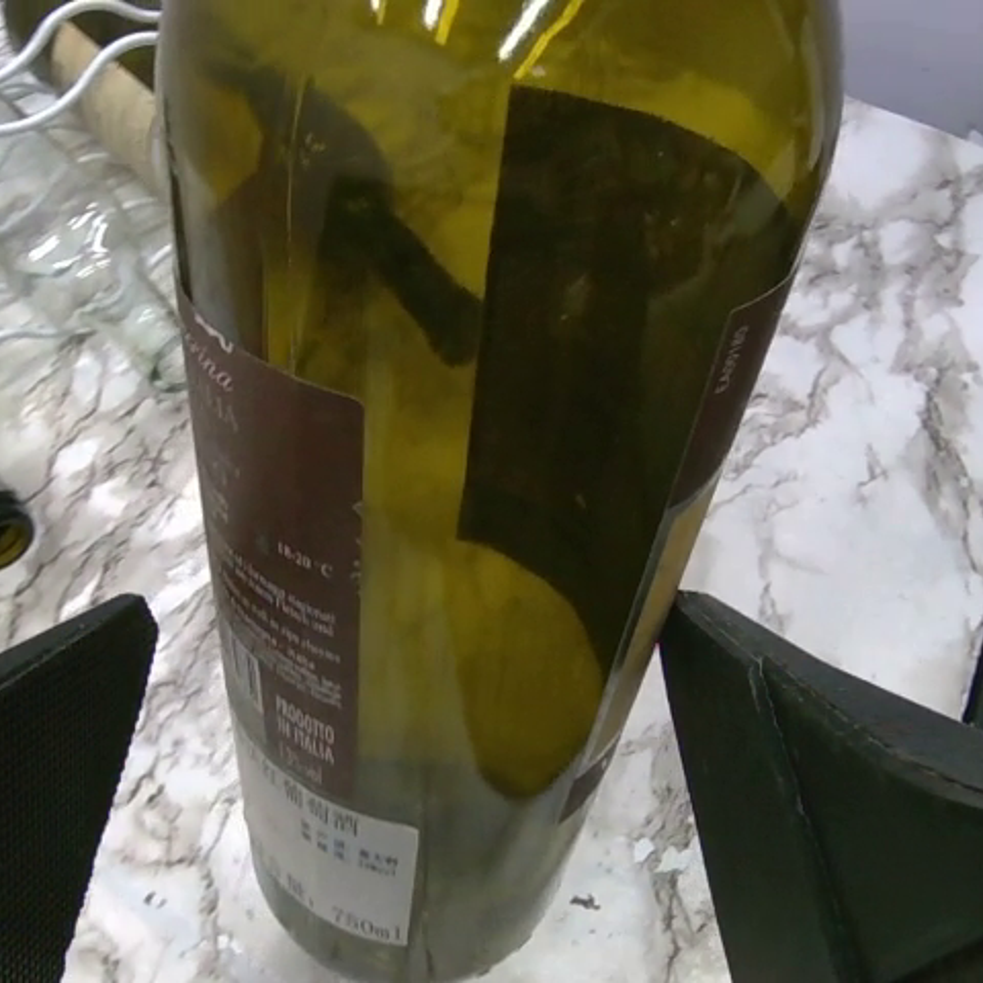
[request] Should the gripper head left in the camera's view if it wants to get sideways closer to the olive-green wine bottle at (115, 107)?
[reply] yes
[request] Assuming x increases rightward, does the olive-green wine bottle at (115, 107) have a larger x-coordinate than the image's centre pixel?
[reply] no
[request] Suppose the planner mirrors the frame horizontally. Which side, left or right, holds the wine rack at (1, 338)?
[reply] right
